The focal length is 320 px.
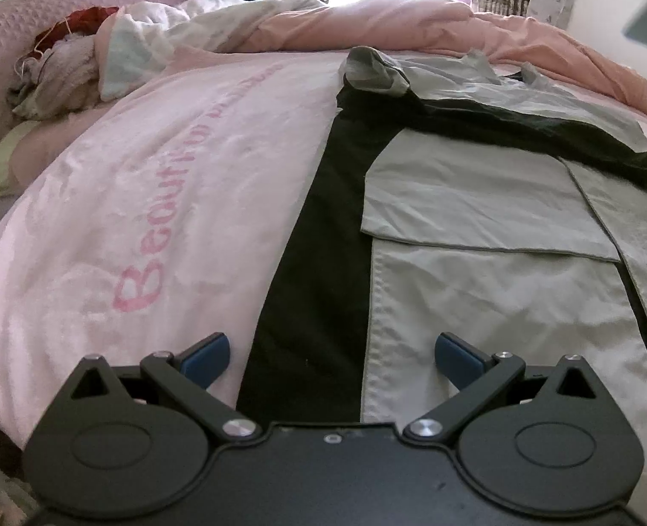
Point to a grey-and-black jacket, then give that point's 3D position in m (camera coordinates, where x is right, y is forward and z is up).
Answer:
(476, 220), at (0.104, 0.198, 0.029)

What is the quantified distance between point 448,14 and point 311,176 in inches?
28.11

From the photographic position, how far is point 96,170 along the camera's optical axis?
0.279m

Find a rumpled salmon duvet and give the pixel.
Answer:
[412, 28]

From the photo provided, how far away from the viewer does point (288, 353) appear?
5.63 inches

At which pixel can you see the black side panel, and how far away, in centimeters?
(323, 254), 18.2 centimeters

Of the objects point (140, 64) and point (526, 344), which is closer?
point (526, 344)

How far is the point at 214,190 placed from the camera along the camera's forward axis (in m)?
0.234

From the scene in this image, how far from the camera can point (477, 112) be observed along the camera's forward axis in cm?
27.4

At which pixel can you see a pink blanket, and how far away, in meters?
[126,203], 0.235 meters

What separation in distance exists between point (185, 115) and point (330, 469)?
41.1 centimetres

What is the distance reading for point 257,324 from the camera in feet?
0.500

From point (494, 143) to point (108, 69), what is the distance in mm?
713

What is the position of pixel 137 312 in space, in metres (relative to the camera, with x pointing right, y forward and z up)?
(-0.109, 0.164, -0.029)

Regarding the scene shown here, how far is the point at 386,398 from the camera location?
5.06 inches

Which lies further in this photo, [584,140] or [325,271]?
[584,140]

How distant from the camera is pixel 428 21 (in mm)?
571

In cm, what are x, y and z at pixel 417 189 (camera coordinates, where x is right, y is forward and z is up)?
(6.8, 22.1, 5.4)

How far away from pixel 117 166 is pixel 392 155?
281 mm

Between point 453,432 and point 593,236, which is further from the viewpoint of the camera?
point 593,236

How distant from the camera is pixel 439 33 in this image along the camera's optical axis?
585 millimetres
